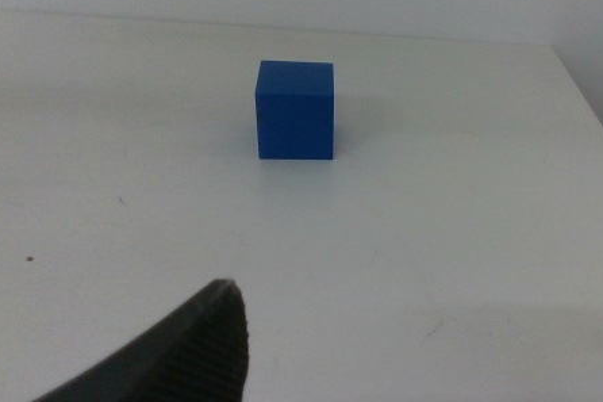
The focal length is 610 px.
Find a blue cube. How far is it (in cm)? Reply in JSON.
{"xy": [296, 83], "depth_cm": 42.1}
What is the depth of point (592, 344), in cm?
30.6
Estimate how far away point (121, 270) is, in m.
0.322
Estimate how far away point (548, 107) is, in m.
0.543
